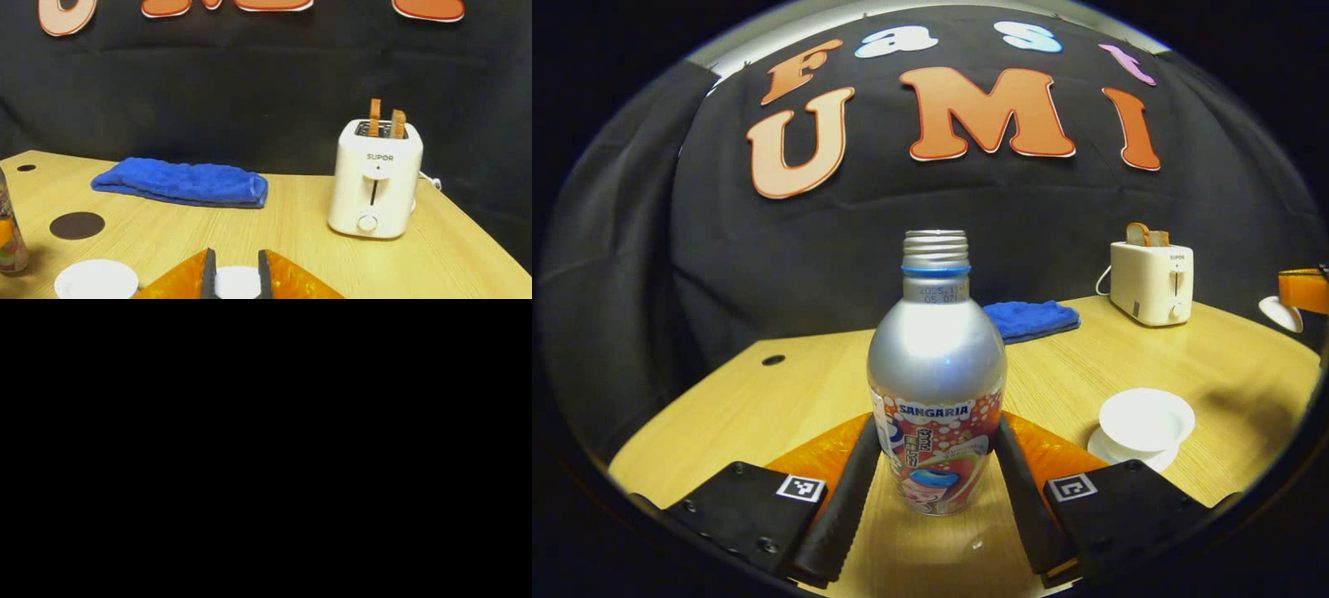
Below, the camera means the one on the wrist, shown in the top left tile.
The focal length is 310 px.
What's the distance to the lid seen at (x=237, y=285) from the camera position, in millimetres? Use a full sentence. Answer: Looking through the camera, the lid seen at (x=237, y=285) is about 122 millimetres away.
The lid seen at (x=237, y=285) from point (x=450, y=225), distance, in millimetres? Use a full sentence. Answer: The Euclidean distance from the lid seen at (x=237, y=285) to point (x=450, y=225) measures 427 millimetres.
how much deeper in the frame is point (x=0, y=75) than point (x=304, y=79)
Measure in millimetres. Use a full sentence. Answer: The camera's distance to point (x=0, y=75) is greater than its distance to point (x=304, y=79) by 130 millimetres.
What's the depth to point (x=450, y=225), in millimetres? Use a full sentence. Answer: Measured from the camera, point (x=450, y=225) is 405 millimetres away.
